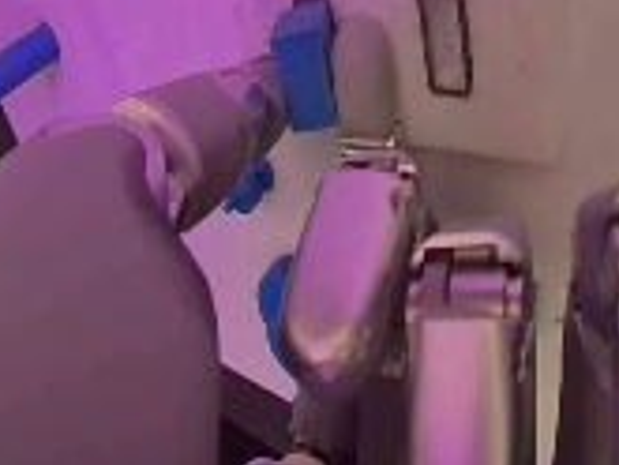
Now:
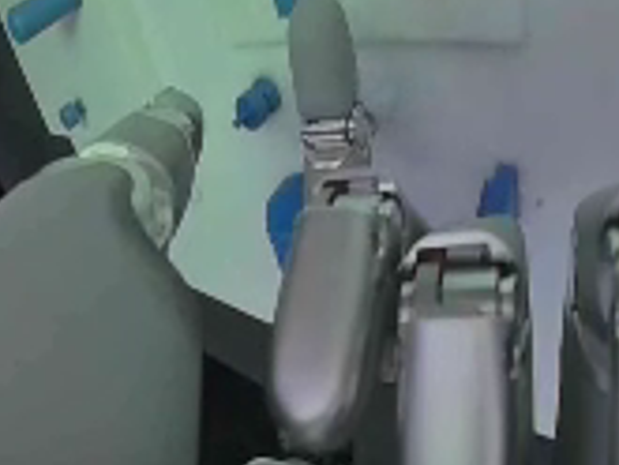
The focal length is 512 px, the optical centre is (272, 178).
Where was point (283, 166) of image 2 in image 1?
[276, 246]
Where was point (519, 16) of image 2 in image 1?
[552, 132]
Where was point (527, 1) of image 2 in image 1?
[561, 115]
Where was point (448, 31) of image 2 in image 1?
[468, 141]
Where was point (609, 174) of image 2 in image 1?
out of view
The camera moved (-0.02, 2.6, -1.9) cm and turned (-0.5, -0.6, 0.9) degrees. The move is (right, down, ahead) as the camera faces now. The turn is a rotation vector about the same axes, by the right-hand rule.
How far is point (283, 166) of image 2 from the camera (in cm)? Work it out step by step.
In image 1: (276, 246)
Lens distortion: too large to triangulate
Depth by eye ~ 24.0 cm
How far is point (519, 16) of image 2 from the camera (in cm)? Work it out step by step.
In image 1: (552, 132)
Lens distortion: too large to triangulate
Depth by eye ~ 13.4 cm
